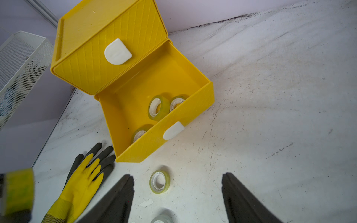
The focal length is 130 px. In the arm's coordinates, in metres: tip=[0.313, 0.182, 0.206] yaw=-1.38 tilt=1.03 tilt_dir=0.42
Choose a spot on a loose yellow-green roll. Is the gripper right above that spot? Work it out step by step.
Loose yellow-green roll: pixel (160, 181)
Where the gripper would land: (210, 185)
Error right in the image ≈ -0.111 m
Error up in the image ≈ 0.006 m
Image right, in the arm's axes = (cos(yaw), sin(yaw)) = (cos(-1.38), sin(-1.38)) = (0.190, -0.982)
Image up, in the arm's axes = (-sin(yaw), cos(yaw)) = (0.982, 0.190)
Move = error right × image right + error up × image up = -0.111 × (0.190, -0.982) + 0.006 × (0.982, 0.190) = (-0.015, 0.110) m
New position = tip + move = (0.313, 0.182) + (-0.015, 0.110) = (0.298, 0.292) m
Distance to move = √((-0.015)² + 0.110²) = 0.111 m
Lined up (within 0.02 m)? 0.111 ≥ 0.02, so no
